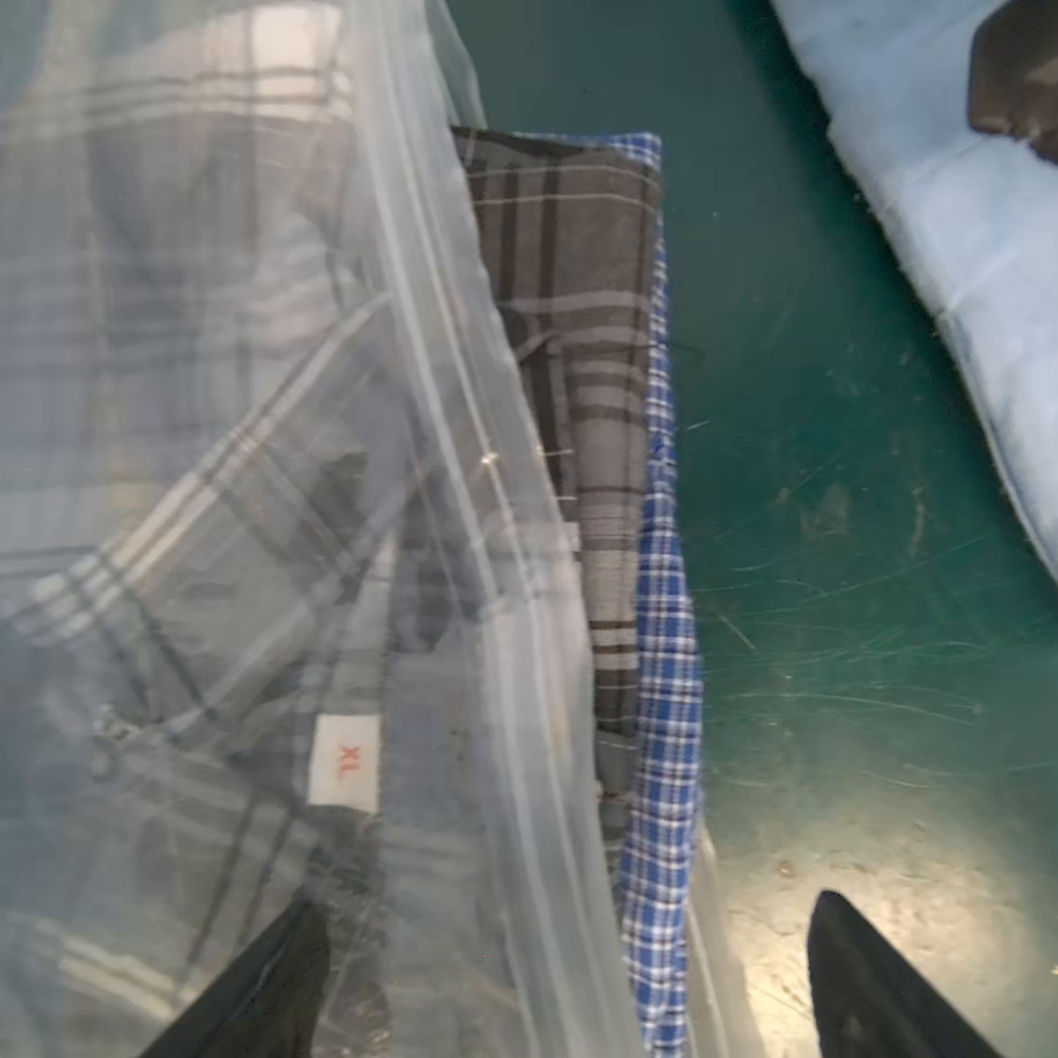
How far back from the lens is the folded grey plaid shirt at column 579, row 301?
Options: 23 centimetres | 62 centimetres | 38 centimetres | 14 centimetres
14 centimetres
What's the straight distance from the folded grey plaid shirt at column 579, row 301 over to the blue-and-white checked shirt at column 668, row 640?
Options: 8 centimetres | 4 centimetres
8 centimetres
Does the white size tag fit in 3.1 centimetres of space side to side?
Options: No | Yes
Yes
